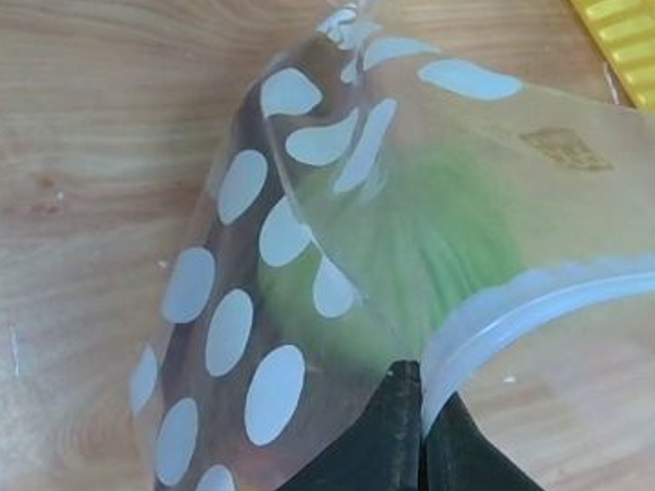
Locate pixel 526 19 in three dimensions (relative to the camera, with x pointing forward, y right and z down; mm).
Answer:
(399, 112, -127)

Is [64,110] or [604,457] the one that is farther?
[604,457]

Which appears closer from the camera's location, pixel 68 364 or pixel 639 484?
pixel 68 364

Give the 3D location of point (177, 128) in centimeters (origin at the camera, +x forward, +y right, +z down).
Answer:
(34.2, -6.7, -5.3)

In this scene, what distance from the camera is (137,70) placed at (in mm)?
338

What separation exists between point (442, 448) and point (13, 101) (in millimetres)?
284

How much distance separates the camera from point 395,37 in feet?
1.228

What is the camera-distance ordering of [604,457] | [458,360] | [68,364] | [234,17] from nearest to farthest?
1. [458,360]
2. [68,364]
3. [234,17]
4. [604,457]

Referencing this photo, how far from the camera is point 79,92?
0.331 metres

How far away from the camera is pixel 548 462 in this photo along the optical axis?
0.393 m

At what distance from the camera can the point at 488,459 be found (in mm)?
93

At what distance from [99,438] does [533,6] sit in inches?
12.55

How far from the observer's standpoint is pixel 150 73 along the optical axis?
0.340 metres

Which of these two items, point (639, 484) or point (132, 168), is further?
point (639, 484)

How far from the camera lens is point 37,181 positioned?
1.066ft

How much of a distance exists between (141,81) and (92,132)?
3.2 cm

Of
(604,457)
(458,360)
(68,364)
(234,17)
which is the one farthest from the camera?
(604,457)

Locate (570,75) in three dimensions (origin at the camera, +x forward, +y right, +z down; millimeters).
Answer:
(406, 141, -99)

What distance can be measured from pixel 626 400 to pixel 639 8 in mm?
224

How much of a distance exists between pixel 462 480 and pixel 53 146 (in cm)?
28.5

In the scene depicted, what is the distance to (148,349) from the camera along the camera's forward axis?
1.071ft

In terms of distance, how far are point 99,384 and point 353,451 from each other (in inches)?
10.06

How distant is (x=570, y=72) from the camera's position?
406mm
